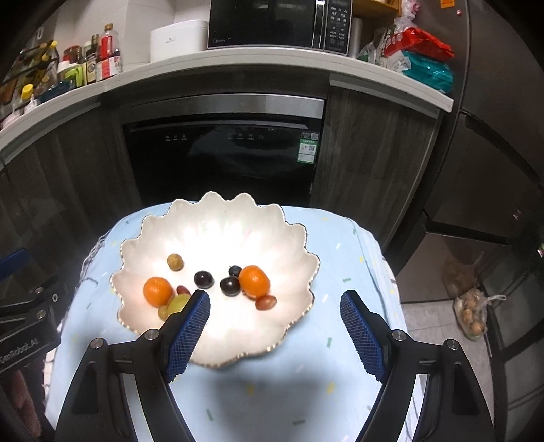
**quick check: point <313, 321> or point <354, 404> closer to cam?**
point <354, 404>

**What's the range from the camera to point <140, 259>?**
roughly 10.9 inches

**Looking at this photo, what's the depth of point <229, 350>?**
roughly 8.4 inches

**Let me know the depth of point <266, 208>.**
roughly 13.7 inches

**Less than 20 inches from the camera: is that where point <289, 230> is? Reply YES or NO.**
YES

**Distance of point <229, 350> relative to point <168, 127>?**
roughly 21.9 inches

**At what distance from the camera does point <168, 127> appear?**
roughly 18.4 inches

